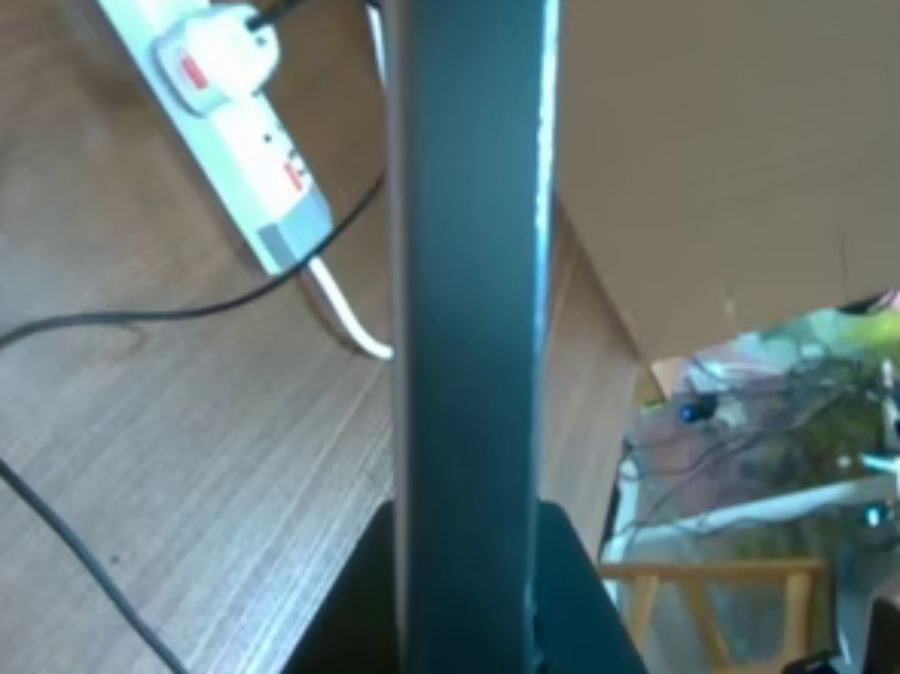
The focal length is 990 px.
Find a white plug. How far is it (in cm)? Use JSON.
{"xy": [218, 59], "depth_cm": 50.9}
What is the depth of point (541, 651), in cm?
6.6
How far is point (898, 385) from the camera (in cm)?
244.0
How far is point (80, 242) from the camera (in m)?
0.464
